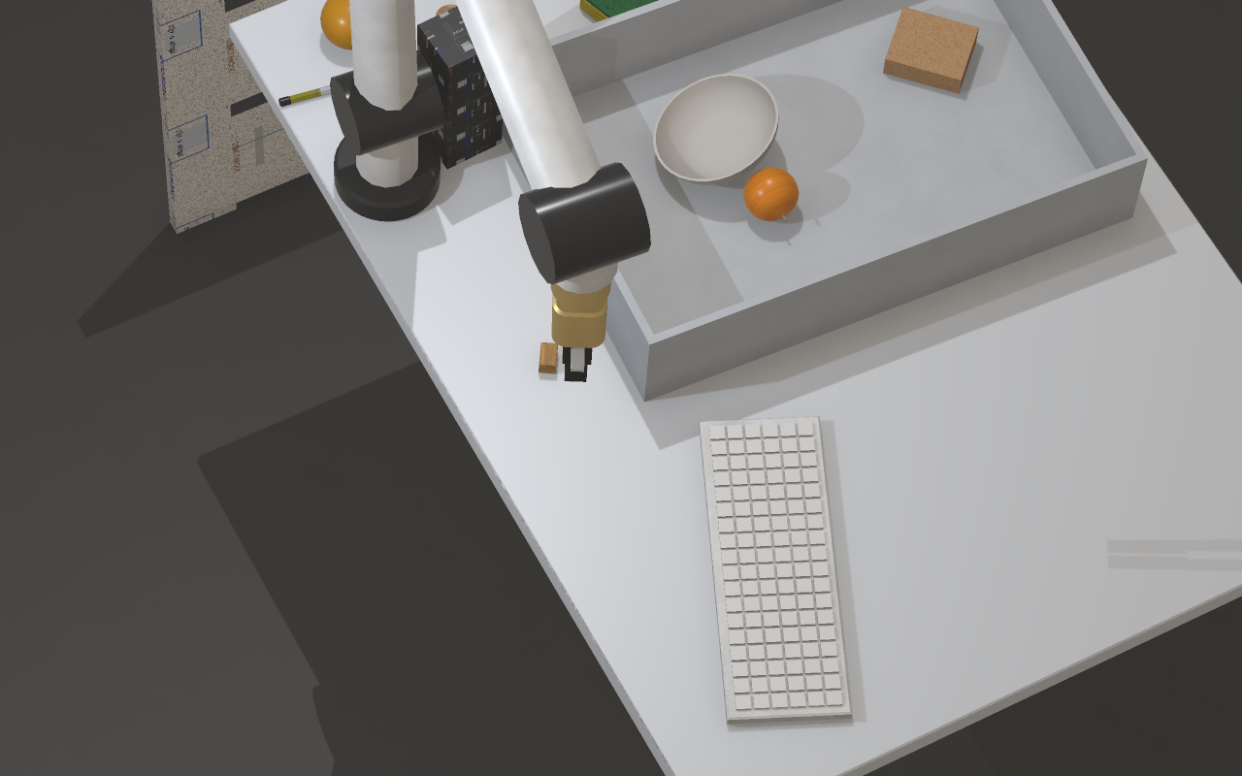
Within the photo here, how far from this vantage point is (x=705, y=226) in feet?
16.375

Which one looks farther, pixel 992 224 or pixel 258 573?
pixel 258 573

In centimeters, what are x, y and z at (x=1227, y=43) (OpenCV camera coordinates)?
(80.8, -45.9, 600.8)

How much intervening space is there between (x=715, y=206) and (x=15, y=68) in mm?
1289

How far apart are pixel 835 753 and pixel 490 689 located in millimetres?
888

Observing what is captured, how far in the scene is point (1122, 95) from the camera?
19.545 ft

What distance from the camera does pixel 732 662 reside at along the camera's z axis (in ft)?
15.438

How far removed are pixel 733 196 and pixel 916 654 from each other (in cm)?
59.5

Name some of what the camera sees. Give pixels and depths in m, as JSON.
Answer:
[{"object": "box", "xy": [931, 49], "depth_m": 5.089}]

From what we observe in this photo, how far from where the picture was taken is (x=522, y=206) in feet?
13.895

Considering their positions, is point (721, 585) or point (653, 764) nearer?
point (721, 585)

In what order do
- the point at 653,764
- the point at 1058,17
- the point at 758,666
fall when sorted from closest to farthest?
the point at 758,666 < the point at 1058,17 < the point at 653,764

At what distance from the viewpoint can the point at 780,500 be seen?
4.806 m

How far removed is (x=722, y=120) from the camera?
16.564ft

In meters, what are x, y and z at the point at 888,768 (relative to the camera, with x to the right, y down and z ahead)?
(0.322, 0.459, 5.442)

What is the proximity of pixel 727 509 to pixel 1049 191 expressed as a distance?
0.501 meters

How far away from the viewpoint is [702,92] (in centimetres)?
504.8

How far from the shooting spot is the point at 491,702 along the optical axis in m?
5.465
